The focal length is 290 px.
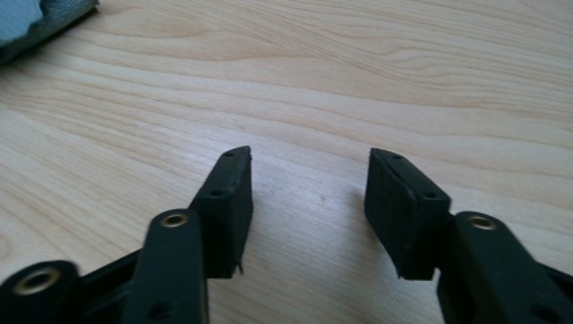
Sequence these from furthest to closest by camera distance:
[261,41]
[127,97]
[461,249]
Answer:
[261,41], [127,97], [461,249]

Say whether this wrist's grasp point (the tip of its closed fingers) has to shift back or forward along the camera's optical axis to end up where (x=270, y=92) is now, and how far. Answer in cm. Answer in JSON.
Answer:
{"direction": "forward", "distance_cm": 2.4}

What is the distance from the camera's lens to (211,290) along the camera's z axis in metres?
0.09

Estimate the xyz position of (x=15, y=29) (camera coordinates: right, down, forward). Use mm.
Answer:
(-128, -63, 139)

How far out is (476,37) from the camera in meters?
0.16

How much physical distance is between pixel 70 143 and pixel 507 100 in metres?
0.19

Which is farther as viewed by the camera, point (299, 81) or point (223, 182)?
point (299, 81)

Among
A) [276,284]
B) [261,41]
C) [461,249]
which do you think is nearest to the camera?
[461,249]

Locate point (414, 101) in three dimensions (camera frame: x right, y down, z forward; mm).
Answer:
(59, -28, 134)

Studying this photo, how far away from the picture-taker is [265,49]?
0.497 feet

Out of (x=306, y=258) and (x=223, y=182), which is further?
(x=306, y=258)

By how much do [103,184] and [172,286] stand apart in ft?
0.27

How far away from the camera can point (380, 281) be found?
0.313 ft

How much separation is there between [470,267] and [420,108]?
0.303ft

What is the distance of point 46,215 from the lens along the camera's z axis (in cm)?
10.6

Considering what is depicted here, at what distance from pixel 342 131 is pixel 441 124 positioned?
44 millimetres

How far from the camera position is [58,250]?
100mm

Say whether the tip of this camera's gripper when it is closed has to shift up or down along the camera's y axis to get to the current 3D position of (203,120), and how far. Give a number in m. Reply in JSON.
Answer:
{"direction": "up", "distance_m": 0.024}

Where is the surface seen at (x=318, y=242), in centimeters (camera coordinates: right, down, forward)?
(1.1, 2.8, 10.2)

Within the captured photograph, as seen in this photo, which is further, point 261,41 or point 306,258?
point 261,41

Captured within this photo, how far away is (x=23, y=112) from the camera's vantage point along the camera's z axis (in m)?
0.13

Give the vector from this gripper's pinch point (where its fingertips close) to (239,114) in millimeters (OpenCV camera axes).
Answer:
(-29, -28, 18)

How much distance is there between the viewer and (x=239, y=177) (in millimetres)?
76

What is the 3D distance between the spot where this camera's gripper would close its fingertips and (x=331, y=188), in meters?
0.009

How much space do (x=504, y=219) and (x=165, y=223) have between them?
0.12 metres

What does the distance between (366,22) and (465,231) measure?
138mm

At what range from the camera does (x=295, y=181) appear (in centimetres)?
11.4
